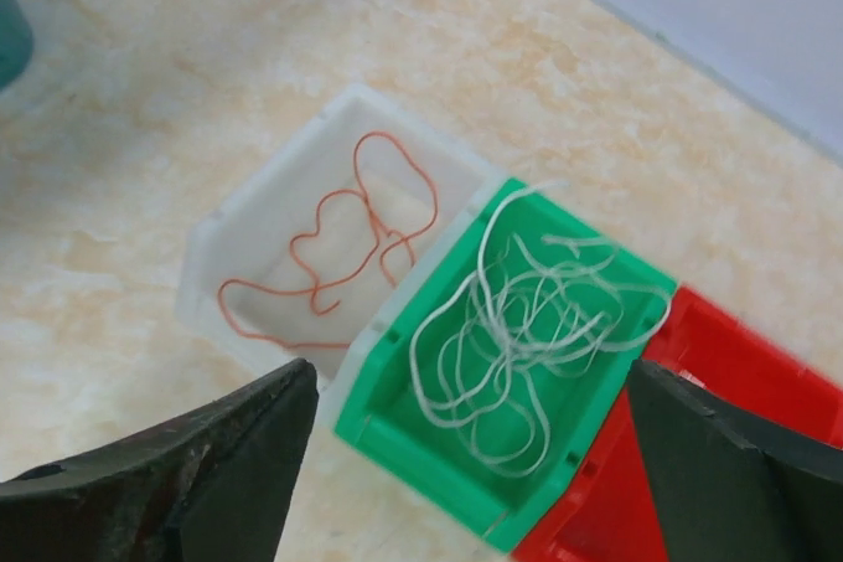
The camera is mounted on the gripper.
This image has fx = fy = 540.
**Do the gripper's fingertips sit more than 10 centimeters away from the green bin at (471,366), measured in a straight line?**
yes

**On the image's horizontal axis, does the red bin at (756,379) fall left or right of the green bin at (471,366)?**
right

